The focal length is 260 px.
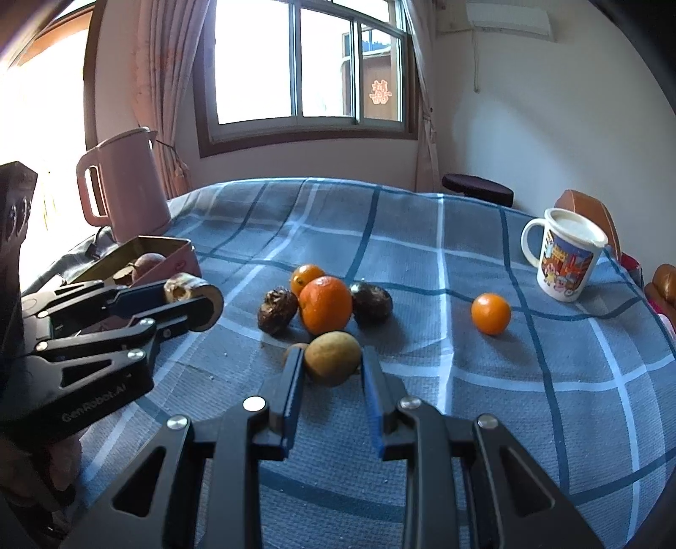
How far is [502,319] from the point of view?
7.39 inches

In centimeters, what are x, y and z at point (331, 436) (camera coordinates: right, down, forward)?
(0.1, 9.0, 14.0)

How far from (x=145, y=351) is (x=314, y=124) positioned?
168.9 cm

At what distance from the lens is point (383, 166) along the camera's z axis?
74.23 inches

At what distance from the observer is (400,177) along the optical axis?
2.072 m

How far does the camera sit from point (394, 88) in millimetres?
1730

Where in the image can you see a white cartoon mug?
(564, 254)

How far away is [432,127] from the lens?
1.901m

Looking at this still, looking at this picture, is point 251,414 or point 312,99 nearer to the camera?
point 251,414

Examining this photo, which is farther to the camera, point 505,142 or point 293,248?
point 505,142

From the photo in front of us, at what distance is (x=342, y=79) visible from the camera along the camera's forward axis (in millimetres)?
1392

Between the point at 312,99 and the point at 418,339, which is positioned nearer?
the point at 418,339

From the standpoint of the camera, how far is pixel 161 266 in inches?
9.06

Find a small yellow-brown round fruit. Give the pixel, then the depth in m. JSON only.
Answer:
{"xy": [332, 357], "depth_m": 0.106}

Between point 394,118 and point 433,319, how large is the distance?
92.22 inches

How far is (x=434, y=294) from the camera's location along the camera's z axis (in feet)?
0.819

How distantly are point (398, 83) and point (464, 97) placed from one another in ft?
2.150

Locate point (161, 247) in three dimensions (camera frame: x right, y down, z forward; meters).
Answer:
(-0.235, -0.058, 0.301)

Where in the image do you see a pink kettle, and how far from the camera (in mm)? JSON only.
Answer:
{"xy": [124, 186], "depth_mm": 343}

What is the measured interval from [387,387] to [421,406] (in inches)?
0.58
